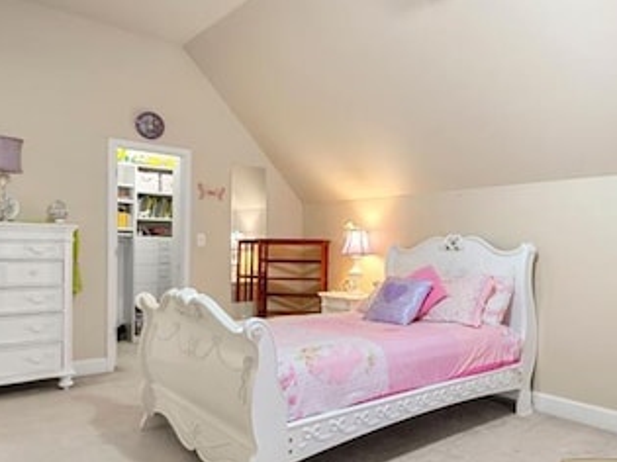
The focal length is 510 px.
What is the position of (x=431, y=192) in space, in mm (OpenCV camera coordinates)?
(1094, -328, 4367)

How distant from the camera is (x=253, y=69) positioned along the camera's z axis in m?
4.75

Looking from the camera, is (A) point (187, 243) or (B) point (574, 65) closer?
(B) point (574, 65)

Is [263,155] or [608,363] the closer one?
[608,363]

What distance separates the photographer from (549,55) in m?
2.80

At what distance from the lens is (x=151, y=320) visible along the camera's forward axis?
329 cm

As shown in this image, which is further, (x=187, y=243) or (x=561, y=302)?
(x=187, y=243)

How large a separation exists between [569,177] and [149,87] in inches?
148

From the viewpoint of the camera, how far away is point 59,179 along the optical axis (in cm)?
464

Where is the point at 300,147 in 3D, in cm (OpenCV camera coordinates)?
(-3, -81, 520)

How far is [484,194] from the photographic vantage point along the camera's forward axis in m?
3.91

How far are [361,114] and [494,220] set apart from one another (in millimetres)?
1396

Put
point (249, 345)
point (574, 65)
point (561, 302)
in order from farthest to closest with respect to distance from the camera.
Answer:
point (561, 302) → point (574, 65) → point (249, 345)

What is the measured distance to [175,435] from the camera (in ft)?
10.2

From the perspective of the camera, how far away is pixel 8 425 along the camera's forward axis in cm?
340

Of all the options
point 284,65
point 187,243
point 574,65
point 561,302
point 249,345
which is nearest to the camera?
point 249,345

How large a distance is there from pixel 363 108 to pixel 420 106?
0.58m

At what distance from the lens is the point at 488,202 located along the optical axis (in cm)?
387

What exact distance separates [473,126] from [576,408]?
81.5 inches

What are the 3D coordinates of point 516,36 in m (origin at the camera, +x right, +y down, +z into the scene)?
(1.20, -1.11, 2.85)

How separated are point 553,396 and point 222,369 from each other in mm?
2347

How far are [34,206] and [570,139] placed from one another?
4106 millimetres

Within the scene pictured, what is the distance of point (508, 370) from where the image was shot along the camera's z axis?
3.26 meters
